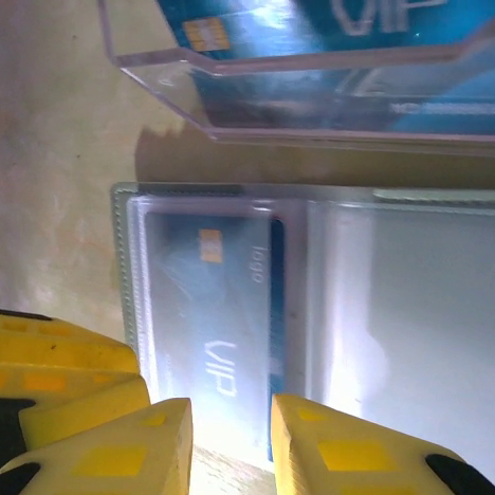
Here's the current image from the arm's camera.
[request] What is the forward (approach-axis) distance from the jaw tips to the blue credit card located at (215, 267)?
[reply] 53 mm
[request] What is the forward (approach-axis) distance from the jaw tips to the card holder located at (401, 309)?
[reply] 26 mm
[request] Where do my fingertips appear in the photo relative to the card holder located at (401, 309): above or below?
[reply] below
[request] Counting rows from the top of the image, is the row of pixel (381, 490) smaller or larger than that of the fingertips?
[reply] larger
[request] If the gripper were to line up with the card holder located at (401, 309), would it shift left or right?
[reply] right
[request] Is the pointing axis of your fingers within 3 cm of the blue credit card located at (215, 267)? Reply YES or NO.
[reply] YES
